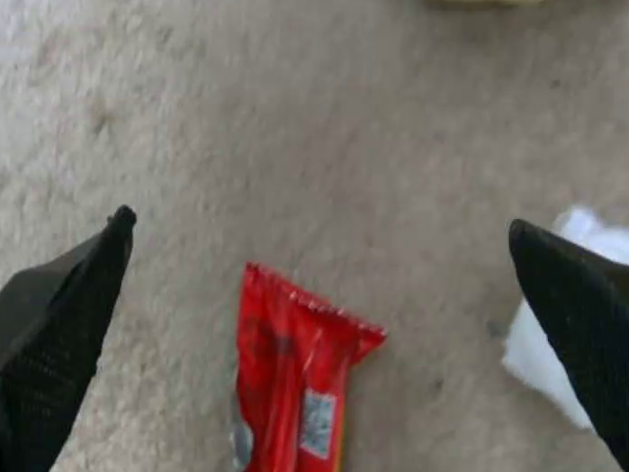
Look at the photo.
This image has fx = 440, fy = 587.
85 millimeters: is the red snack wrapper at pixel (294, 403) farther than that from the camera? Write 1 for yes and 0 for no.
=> 1
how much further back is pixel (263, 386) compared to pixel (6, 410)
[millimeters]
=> 72 millimeters
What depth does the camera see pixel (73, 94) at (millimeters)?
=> 174 millimeters
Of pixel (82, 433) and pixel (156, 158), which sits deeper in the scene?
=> pixel (156, 158)
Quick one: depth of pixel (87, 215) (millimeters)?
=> 164 millimeters
